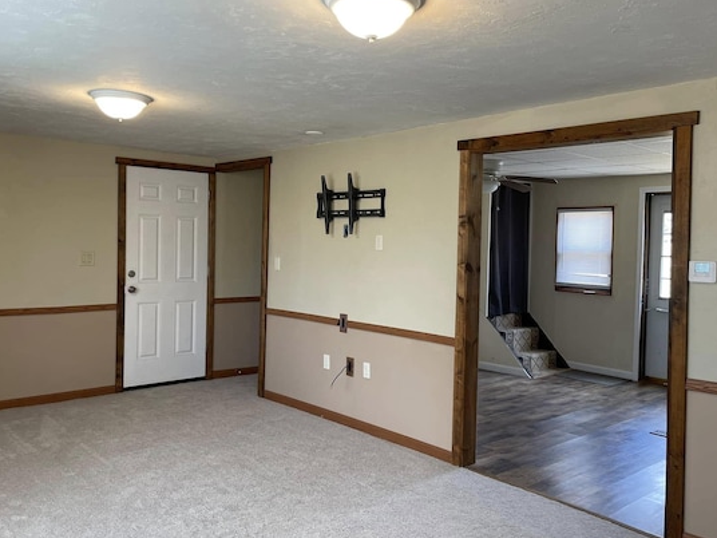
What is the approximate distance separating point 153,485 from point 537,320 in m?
5.41

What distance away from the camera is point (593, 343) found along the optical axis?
716 cm

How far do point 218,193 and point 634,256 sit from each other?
179 inches

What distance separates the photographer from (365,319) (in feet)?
15.5

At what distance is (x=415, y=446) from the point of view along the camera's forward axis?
4.29 metres

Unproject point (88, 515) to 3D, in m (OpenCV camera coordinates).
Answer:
(-1.35, 1.24, 3.17)

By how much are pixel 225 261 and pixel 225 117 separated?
2.56 metres

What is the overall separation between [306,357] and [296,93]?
8.26 feet

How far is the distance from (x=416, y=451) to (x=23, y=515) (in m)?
2.34

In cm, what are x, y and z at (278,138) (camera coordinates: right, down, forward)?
(-63, -103, 492)

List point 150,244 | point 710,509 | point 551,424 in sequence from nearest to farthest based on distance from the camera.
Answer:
1. point 710,509
2. point 551,424
3. point 150,244

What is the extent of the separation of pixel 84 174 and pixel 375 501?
3849 mm

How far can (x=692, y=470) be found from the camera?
2940mm

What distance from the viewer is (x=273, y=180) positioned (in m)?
5.60

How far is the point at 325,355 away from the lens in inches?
199

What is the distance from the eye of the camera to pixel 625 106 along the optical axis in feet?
10.4

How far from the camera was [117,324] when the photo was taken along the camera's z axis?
5.75 metres

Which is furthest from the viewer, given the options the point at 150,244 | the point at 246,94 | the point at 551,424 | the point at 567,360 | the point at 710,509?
the point at 567,360

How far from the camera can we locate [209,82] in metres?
3.22

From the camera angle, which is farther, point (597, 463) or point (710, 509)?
point (597, 463)

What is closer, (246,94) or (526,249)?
(246,94)

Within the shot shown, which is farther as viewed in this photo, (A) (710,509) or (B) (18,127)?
(B) (18,127)

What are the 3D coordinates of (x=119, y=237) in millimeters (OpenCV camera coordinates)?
(-2172, -287, 5721)
